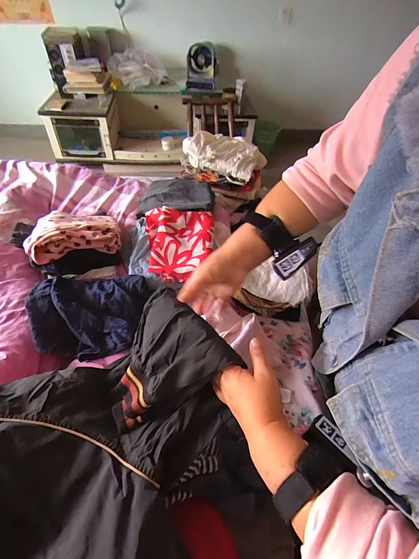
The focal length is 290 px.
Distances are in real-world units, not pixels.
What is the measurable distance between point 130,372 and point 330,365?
0.280m

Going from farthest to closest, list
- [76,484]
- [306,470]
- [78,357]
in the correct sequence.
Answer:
[78,357] > [76,484] > [306,470]

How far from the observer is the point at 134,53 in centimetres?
202.3

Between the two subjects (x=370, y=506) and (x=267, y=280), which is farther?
(x=267, y=280)

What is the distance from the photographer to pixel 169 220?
77.3 centimetres

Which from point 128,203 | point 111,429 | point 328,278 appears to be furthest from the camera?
point 128,203

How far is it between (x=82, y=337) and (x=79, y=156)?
1901 mm

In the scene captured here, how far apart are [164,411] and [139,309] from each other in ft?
0.908

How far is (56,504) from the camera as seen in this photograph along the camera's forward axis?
1.150ft

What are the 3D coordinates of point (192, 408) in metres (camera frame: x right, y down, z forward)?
(-0.023, 0.177, 0.391)

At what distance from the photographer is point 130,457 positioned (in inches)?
14.61

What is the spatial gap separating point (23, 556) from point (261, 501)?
0.325m

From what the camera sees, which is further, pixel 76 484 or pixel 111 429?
pixel 111 429

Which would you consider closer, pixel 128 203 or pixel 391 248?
pixel 391 248

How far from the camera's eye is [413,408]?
0.203 meters

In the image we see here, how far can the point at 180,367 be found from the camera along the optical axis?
368 millimetres

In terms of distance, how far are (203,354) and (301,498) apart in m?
0.168

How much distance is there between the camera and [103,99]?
6.096 ft

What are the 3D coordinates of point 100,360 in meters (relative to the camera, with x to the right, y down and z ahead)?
(-0.216, 0.161, 0.568)

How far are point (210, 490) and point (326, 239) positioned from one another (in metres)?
0.411

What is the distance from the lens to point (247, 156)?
0.953 m

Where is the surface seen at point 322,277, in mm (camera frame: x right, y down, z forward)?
(127, -3, 319)

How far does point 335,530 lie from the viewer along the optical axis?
8.93 inches
